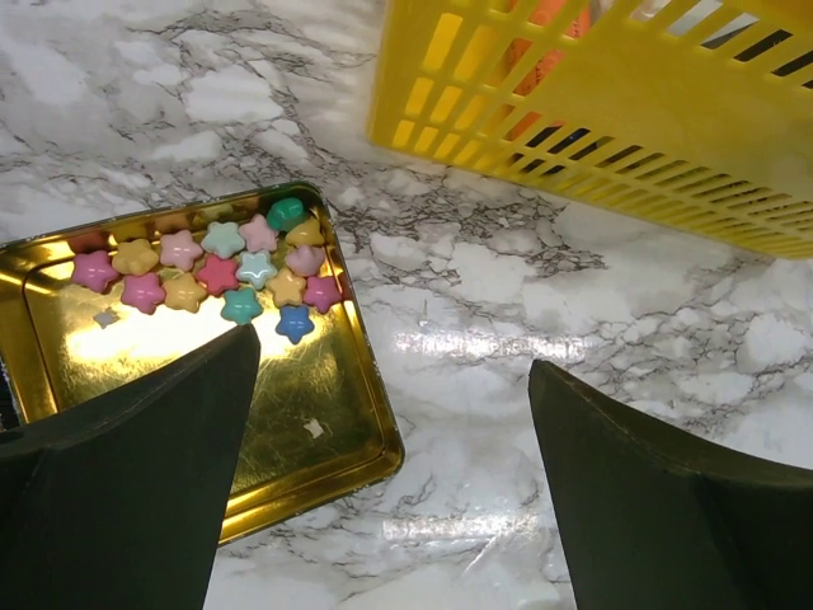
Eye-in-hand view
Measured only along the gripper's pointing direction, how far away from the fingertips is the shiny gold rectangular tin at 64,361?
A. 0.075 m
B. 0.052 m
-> A
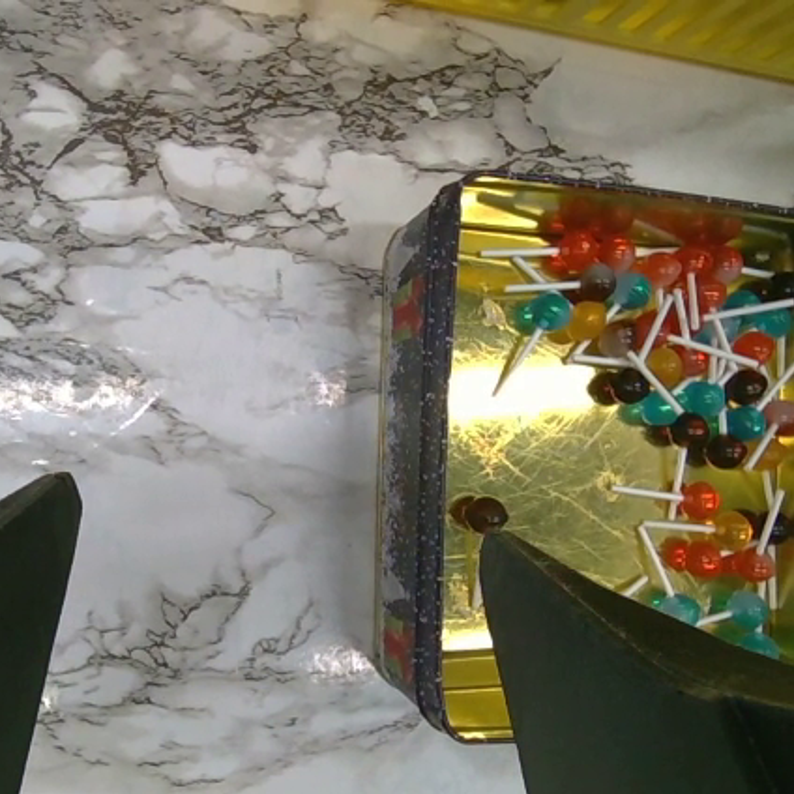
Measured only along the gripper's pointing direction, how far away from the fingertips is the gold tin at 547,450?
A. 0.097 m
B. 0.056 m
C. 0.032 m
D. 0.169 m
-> A
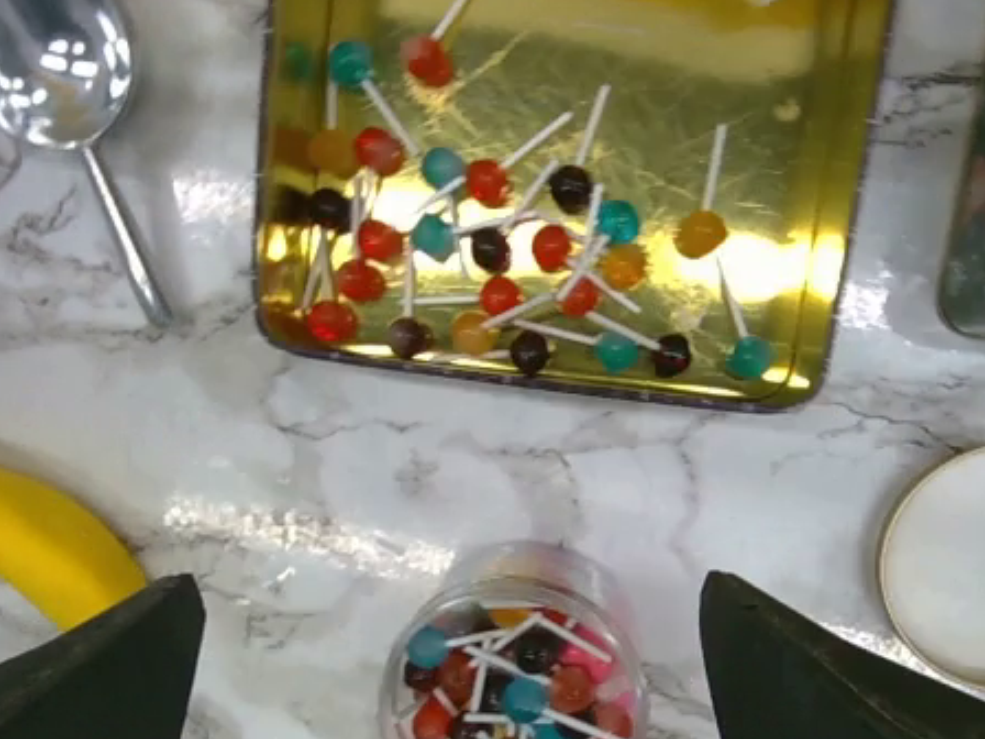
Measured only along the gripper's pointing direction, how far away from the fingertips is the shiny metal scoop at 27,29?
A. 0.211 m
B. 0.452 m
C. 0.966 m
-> A
